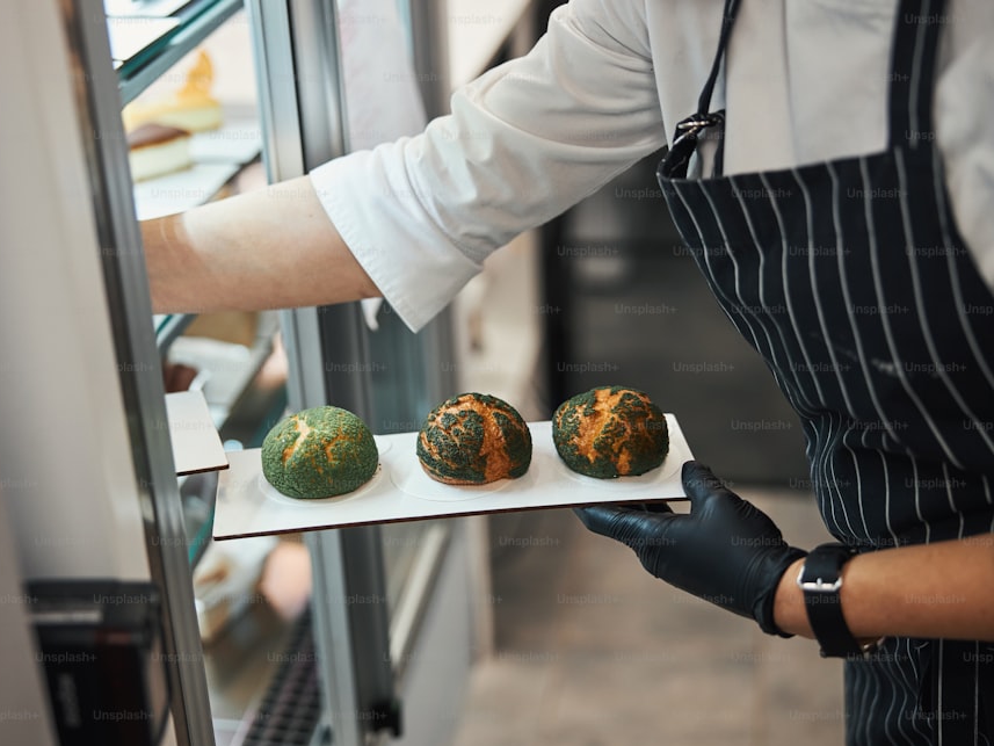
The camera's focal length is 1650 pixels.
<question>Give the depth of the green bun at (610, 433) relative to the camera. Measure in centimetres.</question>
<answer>The green bun at (610, 433) sits about 110.8 centimetres away.</answer>
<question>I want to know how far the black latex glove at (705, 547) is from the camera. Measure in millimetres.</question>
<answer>It's about 1080 millimetres away.</answer>
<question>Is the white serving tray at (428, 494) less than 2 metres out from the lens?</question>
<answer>Yes</answer>
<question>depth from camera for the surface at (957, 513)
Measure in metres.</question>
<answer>That's 1.049 metres.</answer>
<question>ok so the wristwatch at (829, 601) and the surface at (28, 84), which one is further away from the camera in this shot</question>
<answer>The wristwatch at (829, 601) is more distant.</answer>
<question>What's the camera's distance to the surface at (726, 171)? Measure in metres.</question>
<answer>Approximately 1.060 metres.</answer>
